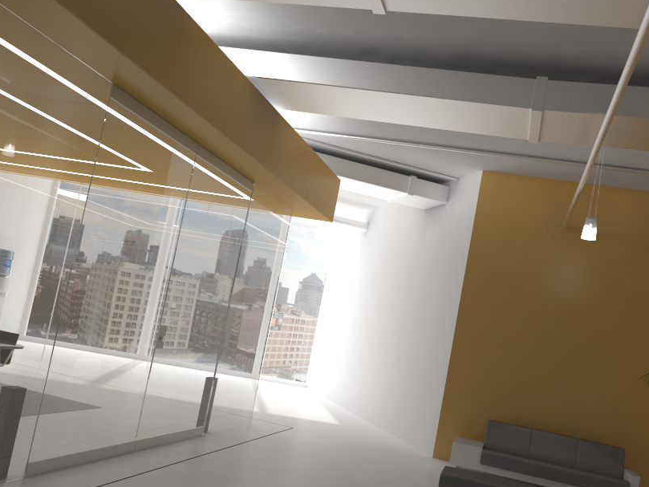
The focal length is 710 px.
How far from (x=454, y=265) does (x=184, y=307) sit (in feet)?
16.6

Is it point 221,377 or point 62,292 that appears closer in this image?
point 62,292

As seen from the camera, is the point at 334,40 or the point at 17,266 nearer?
the point at 17,266

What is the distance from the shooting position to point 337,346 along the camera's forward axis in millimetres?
16602

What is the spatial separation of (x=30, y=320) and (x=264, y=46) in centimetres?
399

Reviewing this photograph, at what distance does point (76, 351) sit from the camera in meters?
6.09

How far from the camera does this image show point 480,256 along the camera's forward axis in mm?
10961

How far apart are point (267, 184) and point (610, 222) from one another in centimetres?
521

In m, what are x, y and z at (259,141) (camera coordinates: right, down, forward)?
(-0.72, -1.13, 7.96)

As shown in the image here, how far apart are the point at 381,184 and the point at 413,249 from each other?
6.12ft

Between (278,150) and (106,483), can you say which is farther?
(278,150)

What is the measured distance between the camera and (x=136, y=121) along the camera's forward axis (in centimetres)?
647

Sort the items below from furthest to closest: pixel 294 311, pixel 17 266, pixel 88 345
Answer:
pixel 294 311 > pixel 88 345 > pixel 17 266

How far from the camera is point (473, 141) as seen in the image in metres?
9.78

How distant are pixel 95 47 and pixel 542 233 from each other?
7.57 metres

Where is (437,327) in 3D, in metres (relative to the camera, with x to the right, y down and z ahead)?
(1.84, 1.37, 11.49)

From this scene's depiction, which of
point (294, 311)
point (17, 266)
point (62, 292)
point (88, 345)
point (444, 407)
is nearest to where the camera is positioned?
point (17, 266)

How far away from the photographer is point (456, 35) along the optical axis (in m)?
6.66

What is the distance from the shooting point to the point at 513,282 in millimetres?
10770

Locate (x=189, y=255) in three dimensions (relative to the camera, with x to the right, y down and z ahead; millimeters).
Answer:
(-1483, 134, 7860)

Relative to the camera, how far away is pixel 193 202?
306 inches

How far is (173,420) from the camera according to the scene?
26.5 feet

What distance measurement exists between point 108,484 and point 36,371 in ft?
3.74
